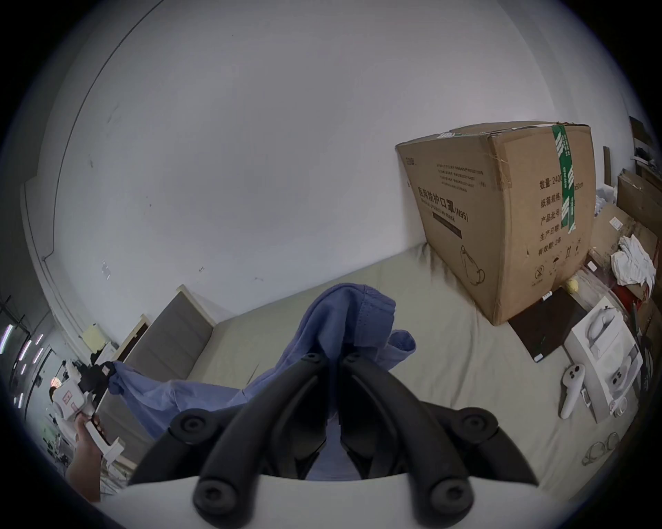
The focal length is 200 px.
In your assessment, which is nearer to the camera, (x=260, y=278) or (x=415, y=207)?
(x=415, y=207)

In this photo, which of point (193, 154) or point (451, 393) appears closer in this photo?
point (451, 393)

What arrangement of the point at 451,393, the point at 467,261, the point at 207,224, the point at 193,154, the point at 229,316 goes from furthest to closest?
the point at 229,316 → the point at 207,224 → the point at 193,154 → the point at 467,261 → the point at 451,393

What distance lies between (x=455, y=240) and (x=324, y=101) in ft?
2.456

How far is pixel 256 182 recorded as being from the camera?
0.816m

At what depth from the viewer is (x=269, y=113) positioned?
65.7 cm

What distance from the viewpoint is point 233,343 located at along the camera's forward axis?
946 mm

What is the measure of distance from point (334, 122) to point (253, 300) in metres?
1.071

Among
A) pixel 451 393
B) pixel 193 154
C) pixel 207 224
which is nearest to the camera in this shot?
pixel 451 393

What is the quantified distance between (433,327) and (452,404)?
251mm

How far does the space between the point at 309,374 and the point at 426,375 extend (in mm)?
492

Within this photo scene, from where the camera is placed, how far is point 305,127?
0.694 m

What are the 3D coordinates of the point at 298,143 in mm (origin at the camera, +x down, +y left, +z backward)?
(-520, 139, -731)

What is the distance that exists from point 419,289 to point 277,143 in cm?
84.2

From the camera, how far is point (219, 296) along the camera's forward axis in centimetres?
114.8

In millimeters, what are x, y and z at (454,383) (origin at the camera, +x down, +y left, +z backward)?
(292, -305, -361)

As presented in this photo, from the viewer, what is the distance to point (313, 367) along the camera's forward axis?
83 mm

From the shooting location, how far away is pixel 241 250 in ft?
3.240

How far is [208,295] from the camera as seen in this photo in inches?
45.33

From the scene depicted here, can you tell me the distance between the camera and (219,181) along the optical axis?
80.5 centimetres

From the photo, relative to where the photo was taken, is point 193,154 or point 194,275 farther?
point 194,275

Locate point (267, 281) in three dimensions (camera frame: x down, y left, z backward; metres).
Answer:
(0.095, 0.360, -1.078)

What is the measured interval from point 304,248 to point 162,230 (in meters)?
0.942
